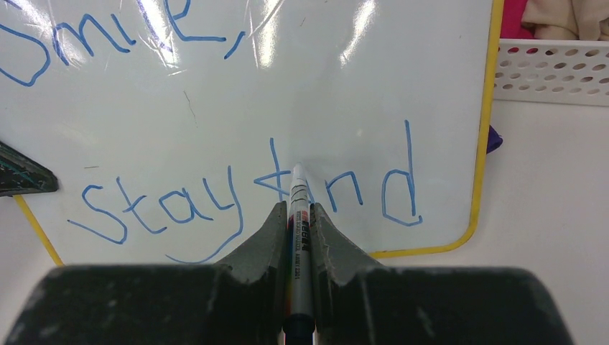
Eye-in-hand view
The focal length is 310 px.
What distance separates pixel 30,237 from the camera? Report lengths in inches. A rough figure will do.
Around 13 in.

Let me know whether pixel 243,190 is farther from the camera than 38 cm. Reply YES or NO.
NO.

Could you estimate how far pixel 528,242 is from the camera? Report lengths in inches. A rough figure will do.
Around 10 in.

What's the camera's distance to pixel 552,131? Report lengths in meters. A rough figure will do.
Around 0.31 m.

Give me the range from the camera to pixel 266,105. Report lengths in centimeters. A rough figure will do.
Around 20 cm.

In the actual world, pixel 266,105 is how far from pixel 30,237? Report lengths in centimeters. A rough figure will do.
Around 32 cm.

